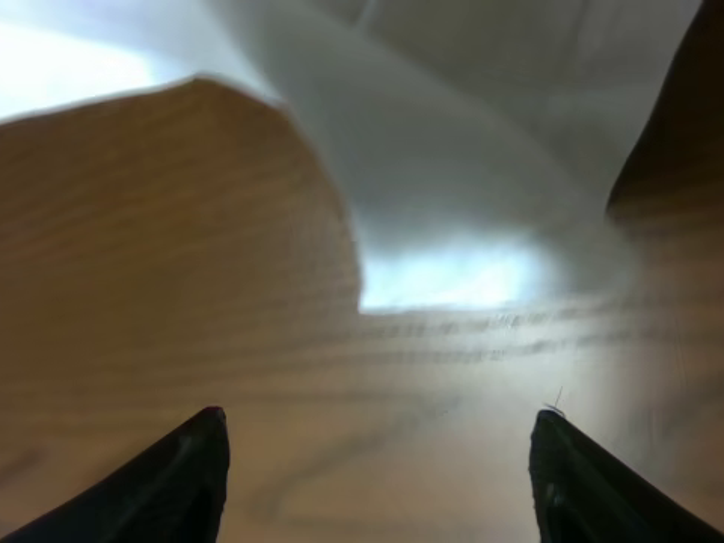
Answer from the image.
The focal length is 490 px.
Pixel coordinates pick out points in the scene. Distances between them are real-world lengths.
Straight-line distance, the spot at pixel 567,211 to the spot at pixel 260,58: 8.0 cm.
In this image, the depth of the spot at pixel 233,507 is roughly 20.4 cm.
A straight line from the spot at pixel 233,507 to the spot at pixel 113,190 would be 13.6 cm long.
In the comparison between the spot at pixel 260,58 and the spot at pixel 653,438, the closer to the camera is the spot at pixel 260,58.
